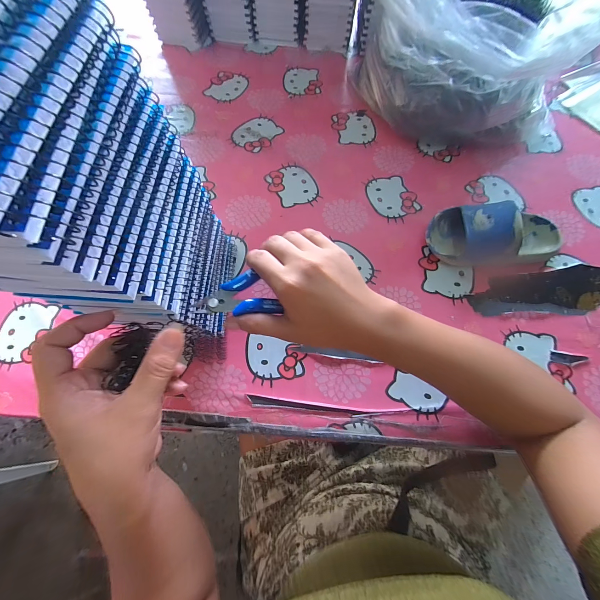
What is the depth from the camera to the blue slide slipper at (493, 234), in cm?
34.5
